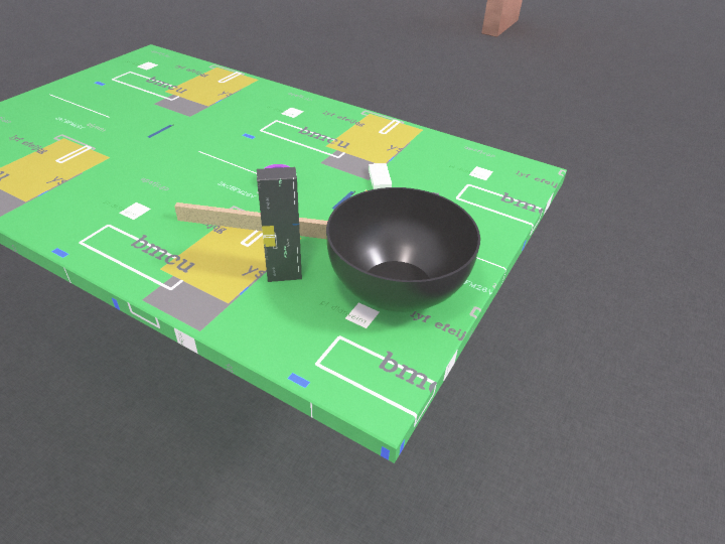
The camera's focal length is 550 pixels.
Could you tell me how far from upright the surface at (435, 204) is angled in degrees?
3

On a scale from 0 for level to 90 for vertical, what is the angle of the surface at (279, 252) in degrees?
90

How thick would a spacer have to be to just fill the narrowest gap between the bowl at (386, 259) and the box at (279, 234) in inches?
1.3

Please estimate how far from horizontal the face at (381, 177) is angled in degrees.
0

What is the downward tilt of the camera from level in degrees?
42

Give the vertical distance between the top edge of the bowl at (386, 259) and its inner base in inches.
3.3

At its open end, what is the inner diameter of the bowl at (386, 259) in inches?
6.6

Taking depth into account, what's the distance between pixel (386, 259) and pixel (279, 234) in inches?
5.8

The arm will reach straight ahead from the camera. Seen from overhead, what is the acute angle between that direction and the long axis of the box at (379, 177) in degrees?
9

